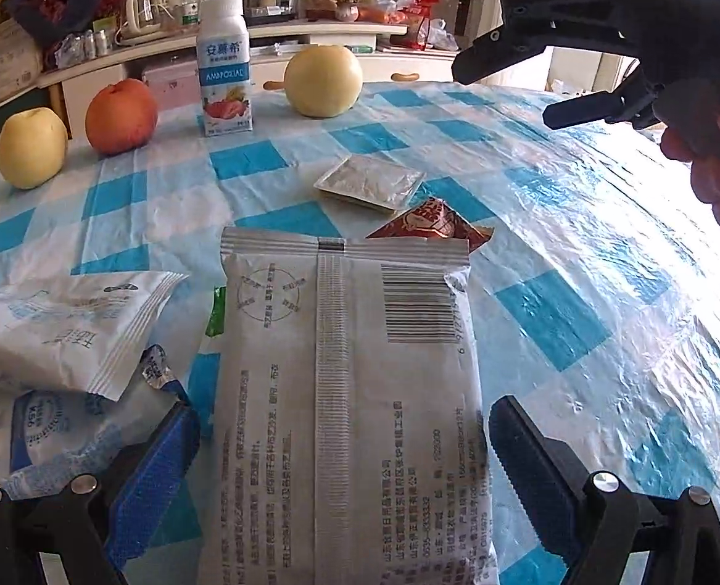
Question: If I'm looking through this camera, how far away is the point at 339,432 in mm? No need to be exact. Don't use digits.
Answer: One hundred millimetres

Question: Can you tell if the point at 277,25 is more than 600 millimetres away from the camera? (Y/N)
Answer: Y

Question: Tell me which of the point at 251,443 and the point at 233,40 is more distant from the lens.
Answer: The point at 233,40

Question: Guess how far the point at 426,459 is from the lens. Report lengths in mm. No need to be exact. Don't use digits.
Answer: One hundred millimetres

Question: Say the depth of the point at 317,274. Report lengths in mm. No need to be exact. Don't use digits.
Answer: One hundred twenty-nine millimetres

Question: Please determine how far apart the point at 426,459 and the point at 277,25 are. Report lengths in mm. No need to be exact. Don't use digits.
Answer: One thousand five hundred one millimetres

